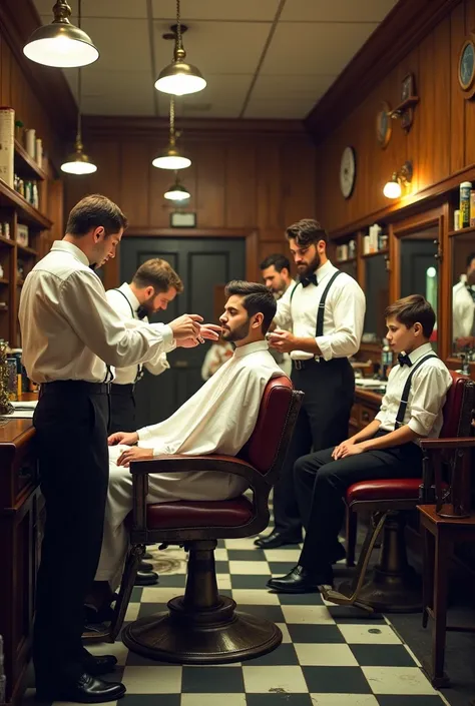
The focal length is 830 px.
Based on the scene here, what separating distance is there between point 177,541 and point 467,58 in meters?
2.69

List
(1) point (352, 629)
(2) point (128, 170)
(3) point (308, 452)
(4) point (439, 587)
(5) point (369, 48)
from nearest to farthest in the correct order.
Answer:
(4) point (439, 587), (1) point (352, 629), (3) point (308, 452), (5) point (369, 48), (2) point (128, 170)

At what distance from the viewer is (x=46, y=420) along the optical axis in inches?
99.0

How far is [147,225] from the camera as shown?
730cm

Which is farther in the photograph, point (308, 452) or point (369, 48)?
point (369, 48)

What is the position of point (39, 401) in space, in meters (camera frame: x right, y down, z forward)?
(-0.61, 0.15, 2.58)

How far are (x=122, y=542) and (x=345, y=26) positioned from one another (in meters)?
3.47

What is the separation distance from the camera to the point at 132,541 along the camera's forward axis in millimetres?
2840

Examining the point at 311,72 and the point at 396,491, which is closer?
the point at 396,491

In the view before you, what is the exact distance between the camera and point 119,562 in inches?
115

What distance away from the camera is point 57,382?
2.52 meters

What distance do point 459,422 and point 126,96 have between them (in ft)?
14.1

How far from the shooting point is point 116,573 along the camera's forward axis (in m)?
2.96

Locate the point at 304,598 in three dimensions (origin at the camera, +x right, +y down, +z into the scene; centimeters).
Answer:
(29, 108, 365)

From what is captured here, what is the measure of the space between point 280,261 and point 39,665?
3.35m

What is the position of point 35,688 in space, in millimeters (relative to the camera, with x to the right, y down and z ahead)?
(-641, 1066, 2641)

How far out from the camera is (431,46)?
4.55 m

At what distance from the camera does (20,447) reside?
2.44 m

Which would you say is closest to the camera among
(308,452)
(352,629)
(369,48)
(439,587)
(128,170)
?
(439,587)

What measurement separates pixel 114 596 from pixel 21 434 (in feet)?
3.14

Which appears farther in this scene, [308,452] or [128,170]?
[128,170]

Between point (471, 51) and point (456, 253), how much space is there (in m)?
0.98

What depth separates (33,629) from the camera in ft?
8.65
